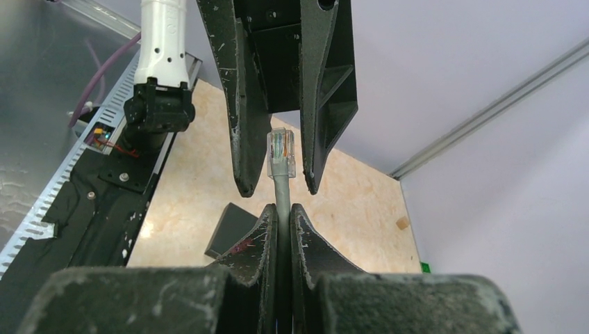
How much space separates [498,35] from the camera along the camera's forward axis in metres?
0.683

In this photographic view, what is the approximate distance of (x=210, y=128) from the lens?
0.654m

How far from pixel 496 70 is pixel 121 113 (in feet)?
2.848

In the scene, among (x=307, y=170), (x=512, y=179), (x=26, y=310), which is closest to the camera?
(x=307, y=170)

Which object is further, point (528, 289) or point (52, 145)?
point (528, 289)

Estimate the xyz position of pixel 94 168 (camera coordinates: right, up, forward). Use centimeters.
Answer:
(-30.9, 0.1, 46.0)

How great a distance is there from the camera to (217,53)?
138mm

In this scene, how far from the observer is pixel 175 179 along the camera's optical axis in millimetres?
537

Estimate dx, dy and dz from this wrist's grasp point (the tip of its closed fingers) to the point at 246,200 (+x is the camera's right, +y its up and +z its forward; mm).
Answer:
(-93, -43, 454)

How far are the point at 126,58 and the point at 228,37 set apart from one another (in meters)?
0.600

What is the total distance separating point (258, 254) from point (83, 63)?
63.8cm

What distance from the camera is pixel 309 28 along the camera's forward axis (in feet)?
0.424

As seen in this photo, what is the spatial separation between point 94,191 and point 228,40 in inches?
16.40

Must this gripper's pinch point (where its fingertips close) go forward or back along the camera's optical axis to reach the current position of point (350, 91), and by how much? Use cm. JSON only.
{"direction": "forward", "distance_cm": 2.5}

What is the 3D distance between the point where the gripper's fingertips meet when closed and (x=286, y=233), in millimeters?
30

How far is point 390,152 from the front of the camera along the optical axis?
99.0 centimetres

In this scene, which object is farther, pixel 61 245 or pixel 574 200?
pixel 574 200

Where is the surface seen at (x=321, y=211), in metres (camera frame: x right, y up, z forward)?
(0.063, -0.101, 0.710)

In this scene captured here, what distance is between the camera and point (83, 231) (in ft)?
1.340

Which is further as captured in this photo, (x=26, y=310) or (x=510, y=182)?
(x=510, y=182)

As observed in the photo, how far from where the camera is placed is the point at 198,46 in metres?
0.723

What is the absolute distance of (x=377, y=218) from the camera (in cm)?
82.6

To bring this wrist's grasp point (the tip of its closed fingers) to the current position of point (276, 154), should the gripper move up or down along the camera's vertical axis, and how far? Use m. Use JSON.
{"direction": "up", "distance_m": 0.027}

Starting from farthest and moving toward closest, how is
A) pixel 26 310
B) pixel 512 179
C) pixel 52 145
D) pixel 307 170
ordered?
pixel 512 179, pixel 52 145, pixel 26 310, pixel 307 170

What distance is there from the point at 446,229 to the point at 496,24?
1.718ft

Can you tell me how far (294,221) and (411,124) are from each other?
2.845 feet

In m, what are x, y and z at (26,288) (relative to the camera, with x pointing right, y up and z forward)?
(-0.312, -0.139, 0.346)
